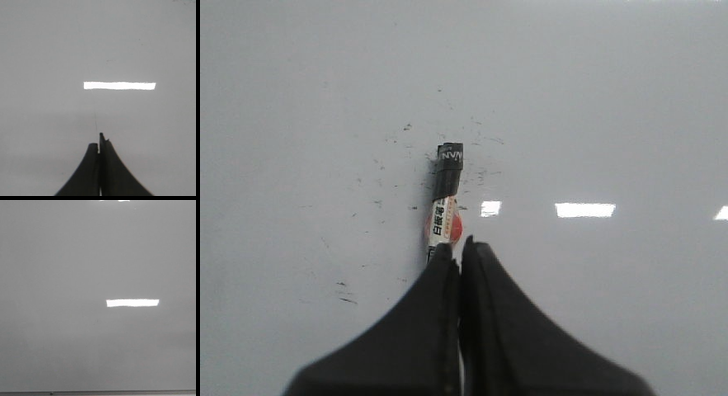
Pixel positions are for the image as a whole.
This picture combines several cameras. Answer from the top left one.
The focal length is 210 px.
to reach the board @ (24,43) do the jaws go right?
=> no
